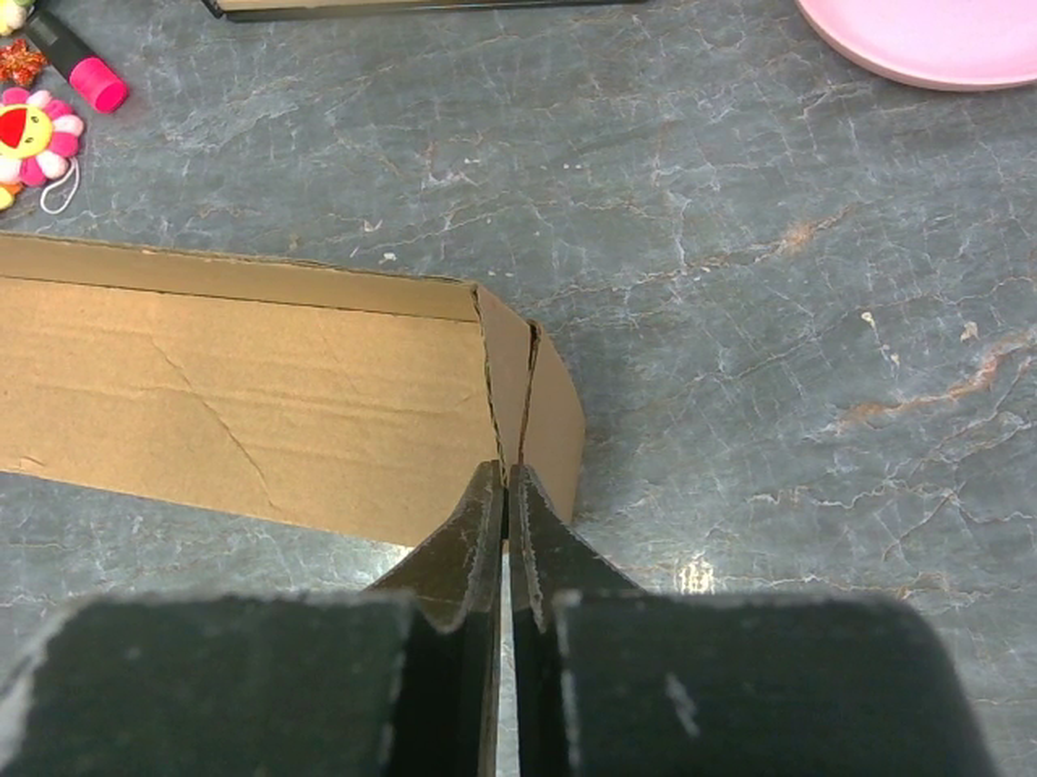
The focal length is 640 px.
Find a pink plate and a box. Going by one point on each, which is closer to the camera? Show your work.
Pink plate: pixel (937, 44), depth ≈ 33.9 cm
Box: pixel (303, 395), depth ≈ 17.4 cm
Compare the depths: 17.4 < 33.9
Closer: box
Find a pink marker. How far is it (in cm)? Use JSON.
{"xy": [70, 55], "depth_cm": 43.6}
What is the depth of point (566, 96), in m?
0.380
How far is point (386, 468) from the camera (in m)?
0.165
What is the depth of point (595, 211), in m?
0.362
